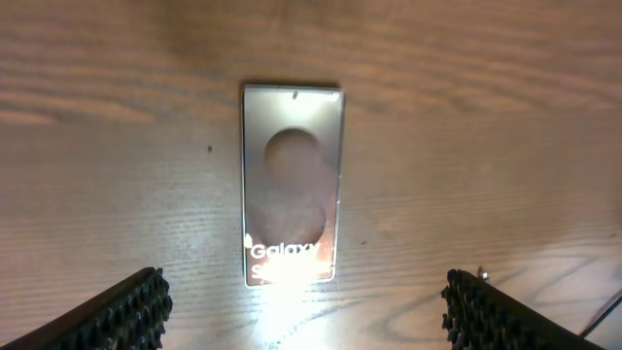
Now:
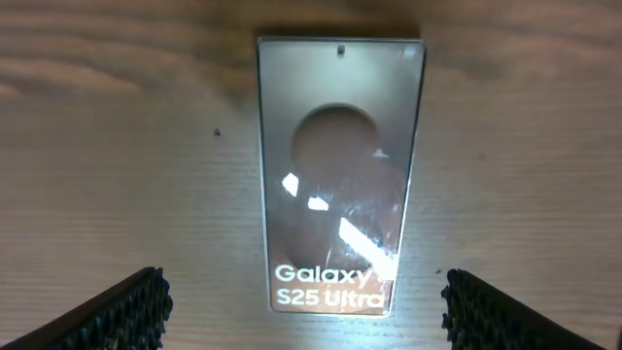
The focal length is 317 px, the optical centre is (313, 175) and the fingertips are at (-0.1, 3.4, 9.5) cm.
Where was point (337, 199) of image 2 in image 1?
[296, 192]
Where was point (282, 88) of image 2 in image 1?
[259, 117]
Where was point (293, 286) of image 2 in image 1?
[264, 261]
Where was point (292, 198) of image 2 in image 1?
[264, 193]
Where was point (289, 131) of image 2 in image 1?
[262, 146]
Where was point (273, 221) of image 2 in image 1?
[250, 211]
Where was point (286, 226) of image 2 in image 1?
[259, 214]
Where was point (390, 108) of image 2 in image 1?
[325, 130]
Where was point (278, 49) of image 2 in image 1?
[257, 92]
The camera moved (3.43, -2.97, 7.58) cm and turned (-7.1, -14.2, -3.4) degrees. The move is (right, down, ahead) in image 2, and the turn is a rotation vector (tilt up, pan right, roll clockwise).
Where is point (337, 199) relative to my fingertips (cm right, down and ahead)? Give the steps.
In image 1: (296, 192)
Lens distortion: small
With the camera's turn undone = (296, 192) rotated by (7.1, 14.2, 3.4) degrees = (376, 154)
Shift in y = 154 - 199 = -45 px
Pixels from centre = 154 - 175 = -21 px
Depth = (focal length · move down - pixels from centre · move ahead) / shift = (317 · (-2.97) - (-21) · 7.58) / (-45) = (-941.49 - (-159.18)) / (-45) = -782.31 / (-45) = 17.4 cm
Right of the camera = (x - centre x) · depth / focal length = (337 - 313) · 17.4 / 317 = 1.3 cm
Down from the camera = (y - centre y) · depth / focal length = (199 - 175) · 17.4 / 317 = 1.3 cm
From the fingertips = (right, down, depth) - fingertips = (1.3, 1.3, 17.4) - (-0.1, 3.4, 9.5) = (1.4, -2.1, 7.9) cm
Would the fingertips close on that exact spot? no
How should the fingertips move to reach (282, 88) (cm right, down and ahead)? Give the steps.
In image 1: (259, 117)
Lens distortion: small
With the camera's turn undone = (259, 117) rotated by (7.1, 14.2, 3.4) degrees = (343, 75)
Shift in x = 343 - 282 = 61 px
Pixels from centre = 343 - 313 = 30 px
Depth = (focal length · move right - pixels from centre · move ahead) / shift = (317 · 3.43 - 30 · 7.58) / 61 = (1087.31 - 227.4) / 61 = 859.91 / 61 = 14.1 cm
Right of the camera = (x - centre x) · depth / focal length = (282 - 313) · 14.1 / 317 = -1.4 cm
Down from the camera = (y - centre y) · depth / focal length = (88 - 175) · 14.1 / 317 = -3.9 cm
From the fingertips = (right, down, depth) - fingertips = (-1.4, -3.9, 14.1) - (-0.1, 3.4, 9.5) = (-1.3, -7.3, 4.6) cm
Would the fingertips close on that exact spot? no
